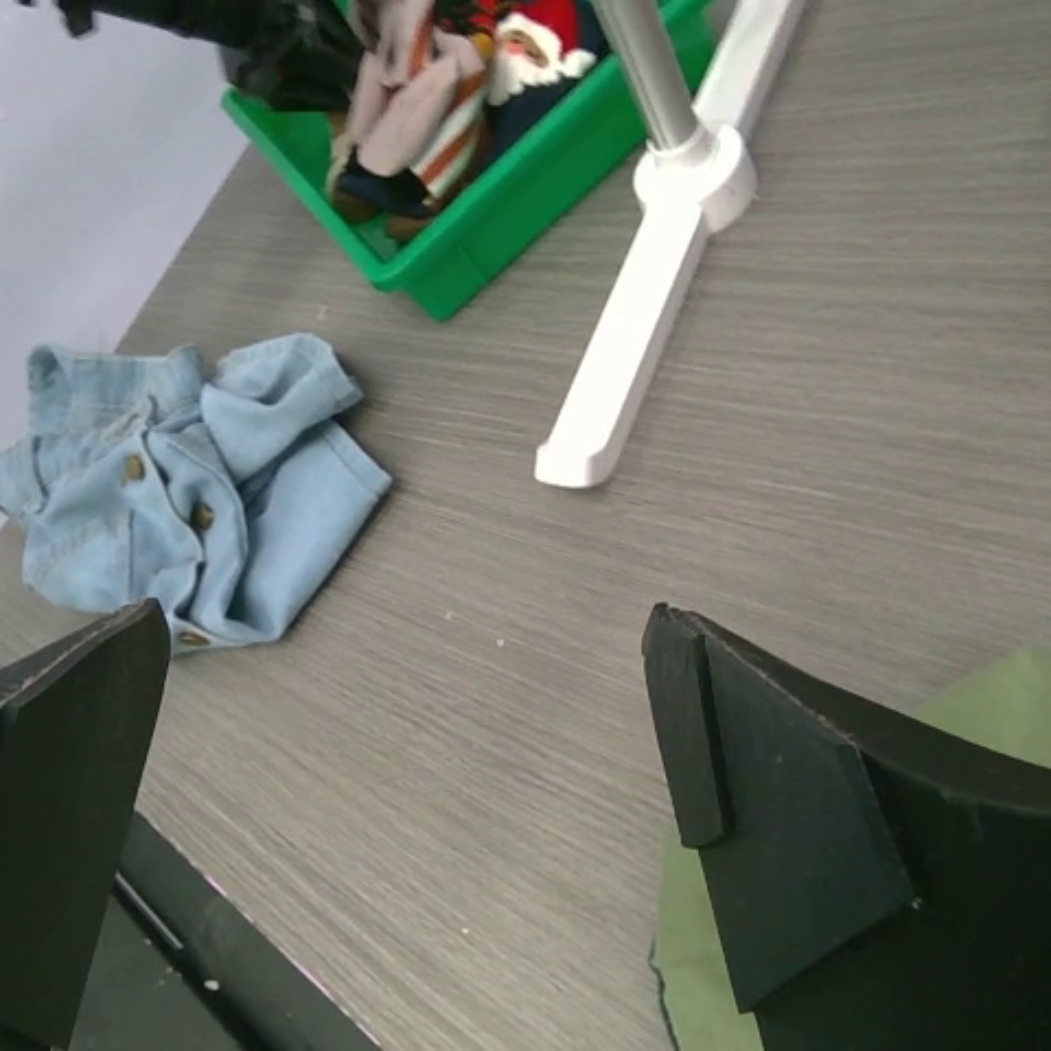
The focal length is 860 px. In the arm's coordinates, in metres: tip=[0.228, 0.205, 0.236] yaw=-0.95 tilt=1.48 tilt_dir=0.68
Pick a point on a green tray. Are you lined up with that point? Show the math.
Green tray: at (590, 132)
Where the gripper would land if it went straight down: (749, 866)
Gap right in the picture ≈ 0.005 m (as if seen from straight overhead; perspective puts the point's pixel left of the landing spot)
Gap up in the picture ≈ 0.376 m
Picture right, in the arm's axes = (cos(yaw), sin(yaw)) = (cos(-0.95), sin(-0.95)) = (0.582, -0.813)
Picture up, in the arm's axes = (-sin(yaw), cos(yaw)) = (0.813, 0.582)
Move = gap right * picture right + gap up * picture up = 0.005 * (0.582, -0.813) + 0.376 * (0.813, 0.582) = (0.309, 0.215) m
Goal = tip + move = (0.228, 0.205) + (0.309, 0.215) = (0.537, 0.420) m
Distance to move = sqrt(0.309^2 + 0.215^2) = 0.376 m
Lined up (within 0.02 m)? 0.376 >= 0.02, so no
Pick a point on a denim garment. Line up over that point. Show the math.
Denim garment: at (171, 482)
Where the gripper would land if it went straight down: (749, 866)
Gap right in the picture ≈ -0.279 m
Gap up in the picture ≈ 0.241 m
Picture right, in the arm's axes = (cos(yaw), sin(yaw)) = (cos(-0.95), sin(-0.95)) = (0.582, -0.813)
Picture up, in the arm's axes = (-sin(yaw), cos(yaw)) = (0.813, 0.582)
Move = gap right * picture right + gap up * picture up = -0.279 * (0.582, -0.813) + 0.241 * (0.813, 0.582) = (0.034, 0.367) m
Goal = tip + move = (0.228, 0.205) + (0.034, 0.367) = (0.262, 0.572) m
Distance to move = sqrt(0.034^2 + 0.367^2) = 0.369 m
Lined up before the move (within 0.02 m)? 0.369 >= 0.02, so no
